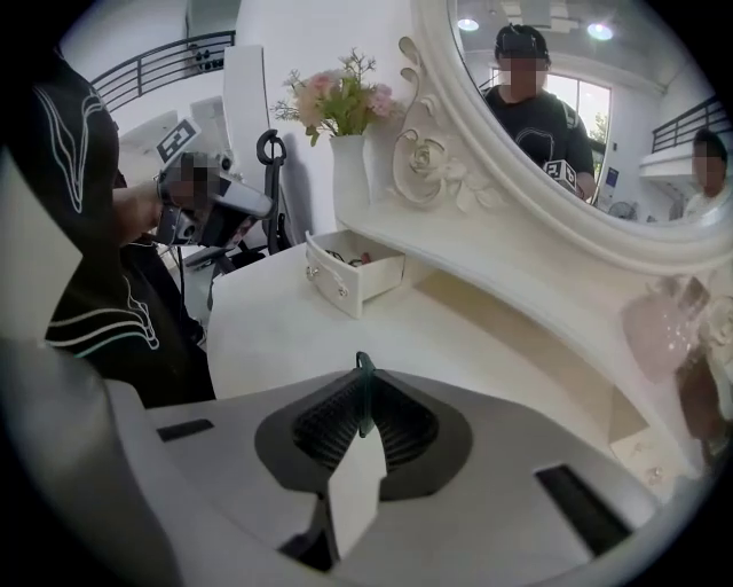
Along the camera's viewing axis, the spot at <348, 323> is 23.7 centimeters out.
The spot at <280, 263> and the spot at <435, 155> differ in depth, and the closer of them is the spot at <435, 155>.
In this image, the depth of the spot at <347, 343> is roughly 21.3 centimeters.
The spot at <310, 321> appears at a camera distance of 24.2 centimeters.
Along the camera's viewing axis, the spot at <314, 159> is 59.7 centimeters out.
